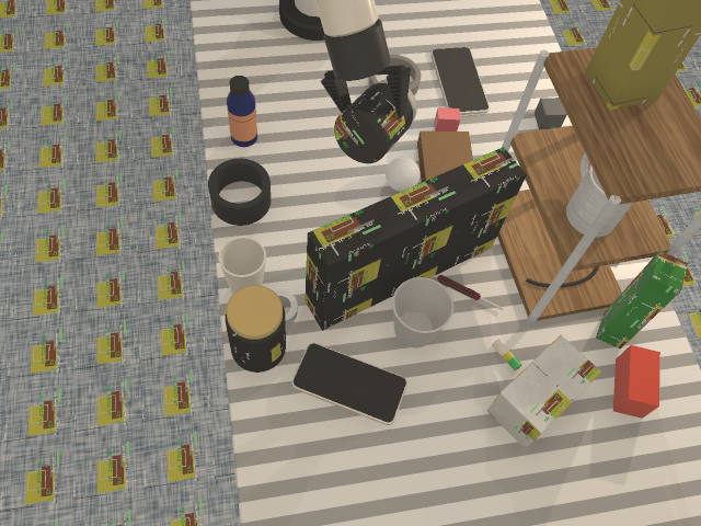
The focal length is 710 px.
1. Pick the nearer of the spot at pixel (x=314, y=355) and the cube @ (x=550, y=113).
the spot at pixel (x=314, y=355)
2. does the spot at pixel (x=462, y=149) sit closer to the lens than the phone @ (x=349, y=384) does
no
3. I need the actual distance from the phone @ (x=349, y=384) to the cube @ (x=550, y=113), not the on-screen one.
0.604m
4. Checking: how far is the screwdriver @ (x=463, y=289) from my camera right now?
1.082m
